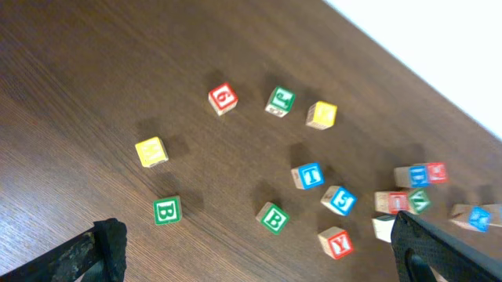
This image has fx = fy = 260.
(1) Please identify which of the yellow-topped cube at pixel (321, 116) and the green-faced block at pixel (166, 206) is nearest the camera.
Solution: The green-faced block
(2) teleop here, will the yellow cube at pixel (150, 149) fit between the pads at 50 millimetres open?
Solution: Yep
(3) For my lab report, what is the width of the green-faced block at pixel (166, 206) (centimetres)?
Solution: 3.4 centimetres
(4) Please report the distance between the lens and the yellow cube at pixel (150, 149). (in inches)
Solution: 12.8 inches
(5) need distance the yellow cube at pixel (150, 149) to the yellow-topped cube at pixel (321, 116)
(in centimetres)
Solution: 23.9 centimetres
